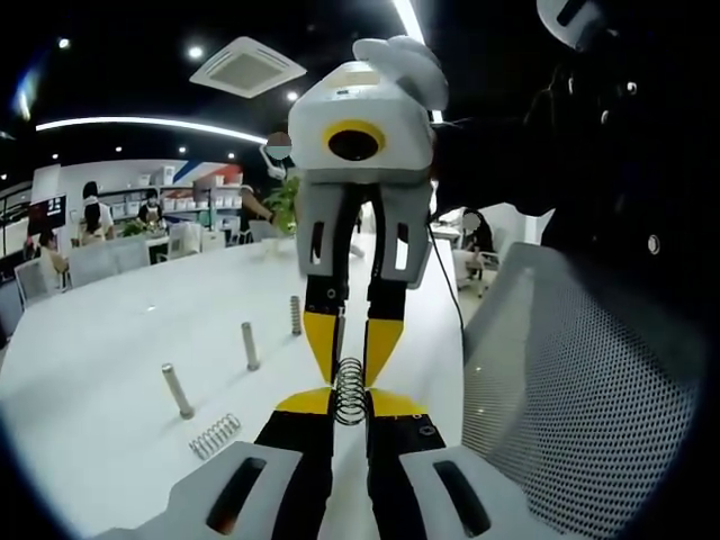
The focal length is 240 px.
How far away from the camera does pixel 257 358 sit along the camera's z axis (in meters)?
0.273

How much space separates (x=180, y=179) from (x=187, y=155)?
1.658 ft

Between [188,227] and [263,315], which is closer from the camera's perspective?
[263,315]

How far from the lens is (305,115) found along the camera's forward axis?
0.270 ft

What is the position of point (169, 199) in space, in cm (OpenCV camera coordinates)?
(-357.0, -152.8, 332.2)

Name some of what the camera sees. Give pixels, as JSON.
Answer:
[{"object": "spring", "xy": [351, 389]}]

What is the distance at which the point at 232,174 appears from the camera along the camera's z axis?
4363 millimetres

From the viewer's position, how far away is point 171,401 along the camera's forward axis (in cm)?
16.8

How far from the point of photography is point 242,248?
124.5 cm

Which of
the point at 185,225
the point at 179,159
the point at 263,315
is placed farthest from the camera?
the point at 179,159

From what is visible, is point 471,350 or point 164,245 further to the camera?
point 164,245

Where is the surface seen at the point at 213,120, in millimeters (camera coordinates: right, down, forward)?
(-2540, -2816, 2955)

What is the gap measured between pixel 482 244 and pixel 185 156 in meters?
5.921

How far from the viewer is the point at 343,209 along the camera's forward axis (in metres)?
0.140

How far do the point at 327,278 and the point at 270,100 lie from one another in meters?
4.208

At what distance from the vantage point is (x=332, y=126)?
0.288 feet

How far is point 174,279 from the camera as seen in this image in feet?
1.958

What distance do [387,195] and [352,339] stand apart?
0.244 metres
